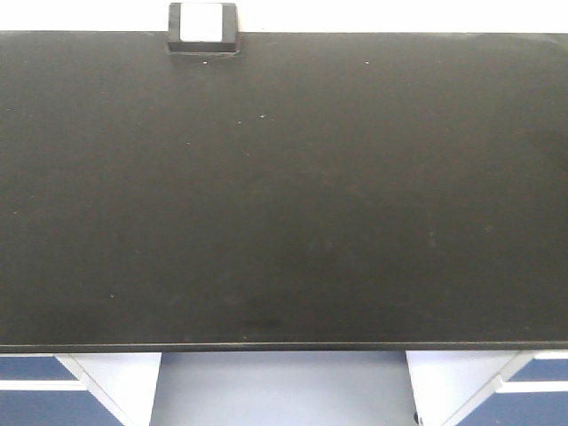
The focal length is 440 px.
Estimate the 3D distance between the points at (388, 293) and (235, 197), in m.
0.274
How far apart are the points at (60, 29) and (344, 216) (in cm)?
82.7
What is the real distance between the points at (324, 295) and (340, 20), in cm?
70.9
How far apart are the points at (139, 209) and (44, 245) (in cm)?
13.9
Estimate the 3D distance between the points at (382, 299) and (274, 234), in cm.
17.9
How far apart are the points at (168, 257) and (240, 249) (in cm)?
10.1
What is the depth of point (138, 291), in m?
0.582
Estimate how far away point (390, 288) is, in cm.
58.6
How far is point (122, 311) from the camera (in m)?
0.564
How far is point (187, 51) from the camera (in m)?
0.960
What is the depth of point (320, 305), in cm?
56.6
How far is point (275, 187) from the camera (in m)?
0.700
